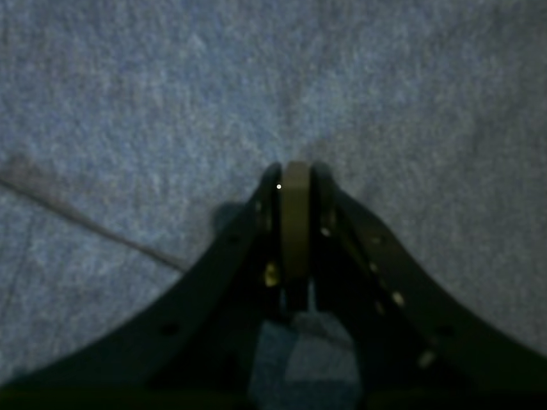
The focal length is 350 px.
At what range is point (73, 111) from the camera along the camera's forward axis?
0.139 meters

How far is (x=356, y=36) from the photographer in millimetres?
130

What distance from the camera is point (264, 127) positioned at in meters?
0.128

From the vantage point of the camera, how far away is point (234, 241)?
0.085 metres

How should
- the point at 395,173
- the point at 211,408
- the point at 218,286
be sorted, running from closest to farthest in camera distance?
1. the point at 211,408
2. the point at 218,286
3. the point at 395,173

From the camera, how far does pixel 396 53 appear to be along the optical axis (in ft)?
0.425

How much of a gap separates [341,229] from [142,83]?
0.308 ft

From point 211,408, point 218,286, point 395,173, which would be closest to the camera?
point 211,408

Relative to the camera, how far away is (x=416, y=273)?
2.71 inches

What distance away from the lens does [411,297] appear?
63 millimetres

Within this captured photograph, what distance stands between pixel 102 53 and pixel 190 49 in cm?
3.3

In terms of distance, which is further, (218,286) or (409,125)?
(409,125)

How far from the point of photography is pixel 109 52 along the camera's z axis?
13.8 cm

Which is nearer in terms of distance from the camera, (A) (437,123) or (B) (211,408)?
(B) (211,408)

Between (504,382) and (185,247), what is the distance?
4.18 inches

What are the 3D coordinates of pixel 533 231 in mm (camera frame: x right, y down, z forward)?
(106, 11, 129)

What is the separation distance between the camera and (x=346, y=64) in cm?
13.2

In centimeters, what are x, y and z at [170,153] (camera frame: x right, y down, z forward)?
(-3.5, -1.8, 12.9)

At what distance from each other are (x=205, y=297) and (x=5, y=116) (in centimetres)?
11.8

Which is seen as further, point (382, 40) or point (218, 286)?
point (382, 40)

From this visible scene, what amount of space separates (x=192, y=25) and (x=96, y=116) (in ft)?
0.157

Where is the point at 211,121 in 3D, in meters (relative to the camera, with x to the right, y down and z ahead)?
(-0.021, -0.030, 0.128)

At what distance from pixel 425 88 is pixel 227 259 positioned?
0.103 metres
